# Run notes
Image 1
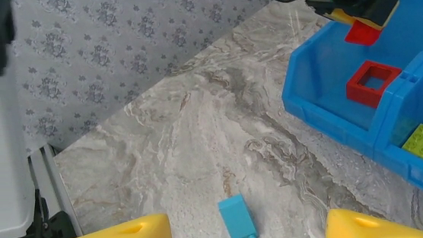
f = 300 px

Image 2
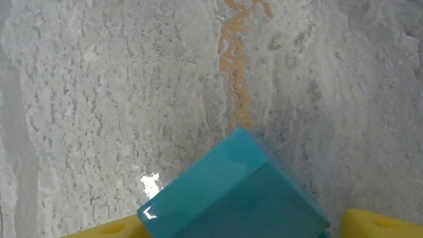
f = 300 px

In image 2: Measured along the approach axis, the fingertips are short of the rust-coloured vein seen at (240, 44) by 4.8 centimeters.
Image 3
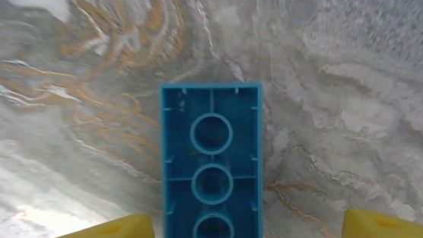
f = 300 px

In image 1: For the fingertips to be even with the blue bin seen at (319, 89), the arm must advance 37.8 centimeters.
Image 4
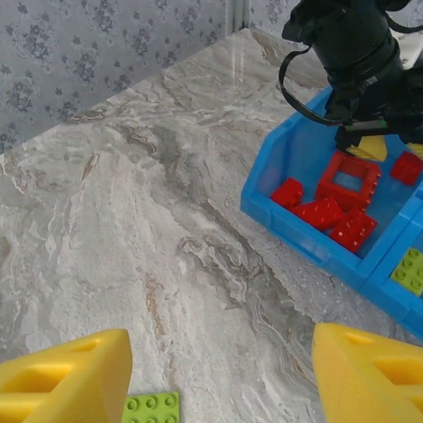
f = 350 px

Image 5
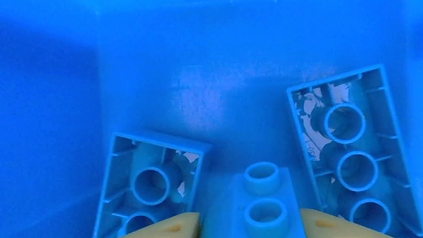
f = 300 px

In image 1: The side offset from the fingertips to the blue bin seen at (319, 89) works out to 12.2 centimeters to the right.
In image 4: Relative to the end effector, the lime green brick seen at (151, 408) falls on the left.
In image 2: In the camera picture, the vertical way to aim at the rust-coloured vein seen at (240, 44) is up.
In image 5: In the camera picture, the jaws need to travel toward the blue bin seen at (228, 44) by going up.
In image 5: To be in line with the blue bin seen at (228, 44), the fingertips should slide 0.8 centimeters to the left.
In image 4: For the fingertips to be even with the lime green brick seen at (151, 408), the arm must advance 12.2 centimeters.
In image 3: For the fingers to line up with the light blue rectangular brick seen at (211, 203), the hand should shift 1.2 centimeters to the left.
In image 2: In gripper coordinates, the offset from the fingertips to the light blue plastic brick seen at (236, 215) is 0.3 centimeters to the left, 2.0 centimeters up and 1.6 centimeters back.
